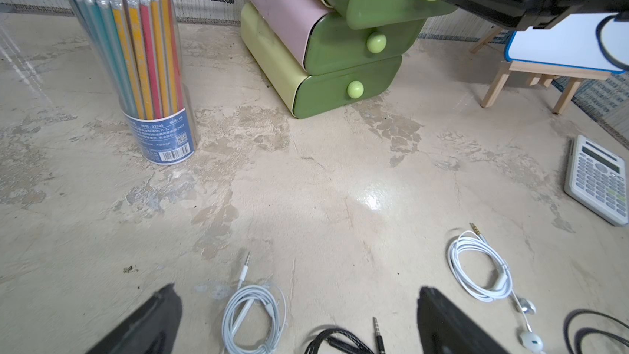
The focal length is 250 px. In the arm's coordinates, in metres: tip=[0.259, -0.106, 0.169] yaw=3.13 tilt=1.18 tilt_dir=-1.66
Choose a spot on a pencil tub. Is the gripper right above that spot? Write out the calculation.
Pencil tub: at (141, 58)
Spot straight below the gripper: (269, 345)
Gap right in the picture ~ -0.123 m
Gap up in the picture ~ 0.161 m
Picture right, in the arm's axes = (cos(yaw), sin(yaw)) = (cos(3.13), sin(3.13)) = (-1.000, 0.012)
Picture up, in the arm's axes = (-sin(yaw), cos(yaw)) = (-0.012, -1.000)
Move = gap right * picture right + gap up * picture up = -0.123 * (-1.000, 0.012) + 0.161 * (-0.012, -1.000) = (0.121, -0.162) m
New position = tip + move = (0.259, -0.106) + (0.121, -0.162) = (0.380, -0.268) m
Distance to move = sqrt(0.121**2 + (-0.162)**2) = 0.202 m
Lined up (within 0.02 m)? 0.202 >= 0.02, so no
